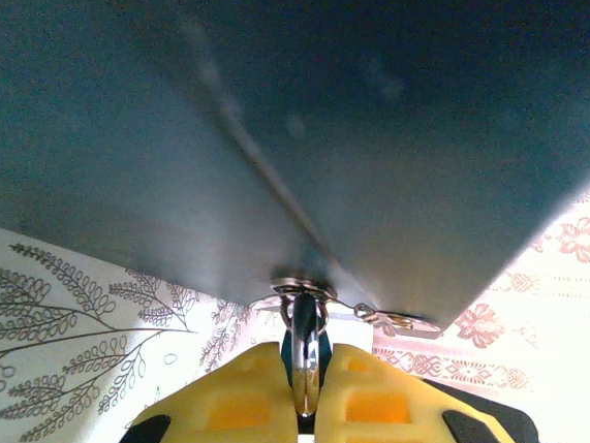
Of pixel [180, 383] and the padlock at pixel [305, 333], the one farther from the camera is pixel [180, 383].
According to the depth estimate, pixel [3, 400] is 6.9 cm from the camera.
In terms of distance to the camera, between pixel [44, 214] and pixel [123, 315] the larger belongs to pixel [123, 315].
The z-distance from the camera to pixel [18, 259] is 7.0 cm.
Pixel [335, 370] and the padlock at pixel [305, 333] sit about 0.9 cm from each other.
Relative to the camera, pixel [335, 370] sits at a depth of 7.8 cm.
